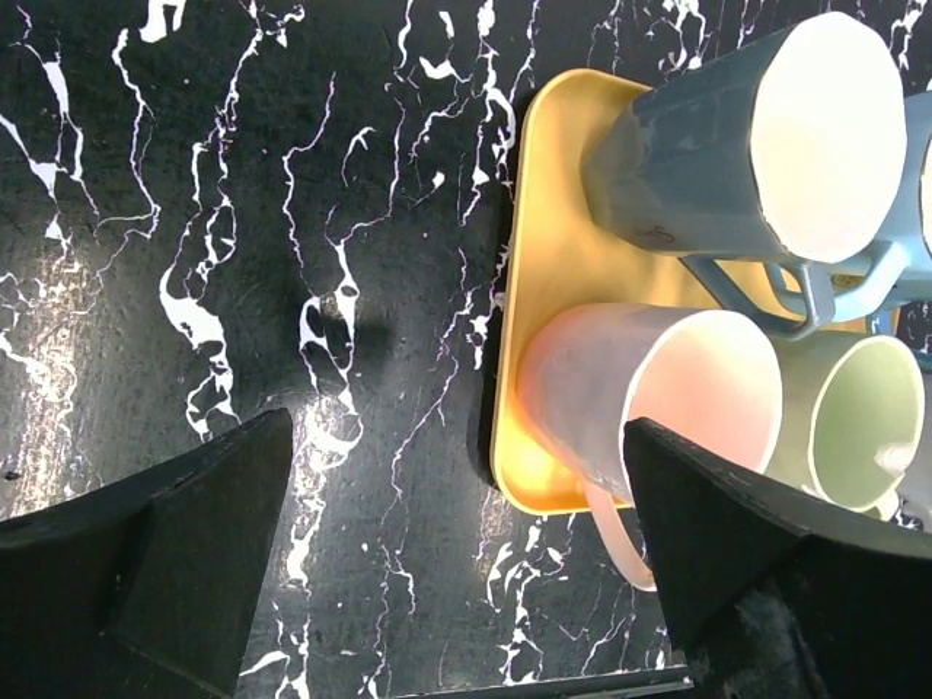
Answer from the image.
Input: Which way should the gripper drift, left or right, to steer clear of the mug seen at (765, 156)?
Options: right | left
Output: left
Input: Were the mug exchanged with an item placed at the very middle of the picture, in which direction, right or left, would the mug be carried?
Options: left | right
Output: left
